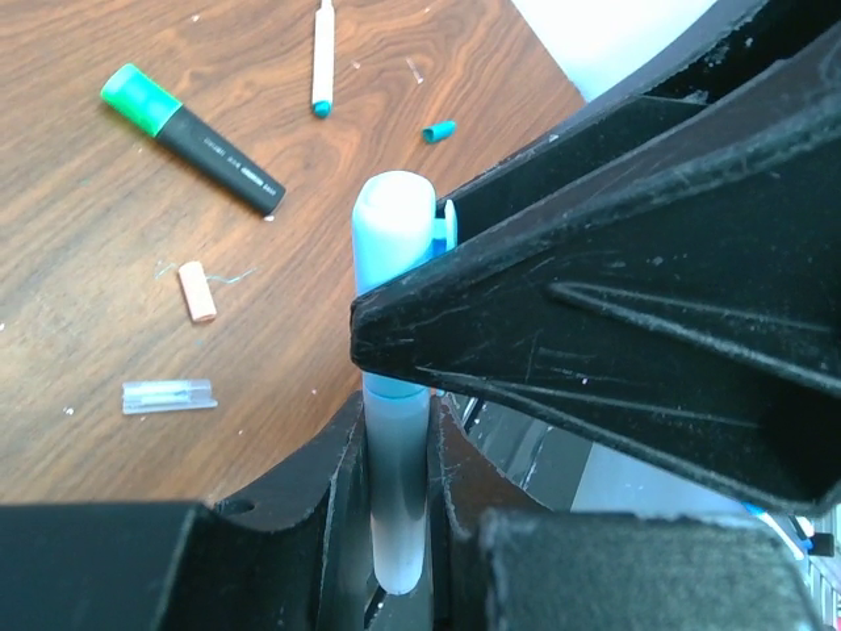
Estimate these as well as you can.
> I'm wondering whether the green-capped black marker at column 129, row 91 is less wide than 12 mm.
No
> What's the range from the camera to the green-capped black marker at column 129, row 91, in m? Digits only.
0.271
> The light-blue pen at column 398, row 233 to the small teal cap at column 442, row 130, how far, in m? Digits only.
0.368
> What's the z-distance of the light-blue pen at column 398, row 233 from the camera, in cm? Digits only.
8.7
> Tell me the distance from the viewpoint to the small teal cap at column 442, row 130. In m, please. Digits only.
0.426
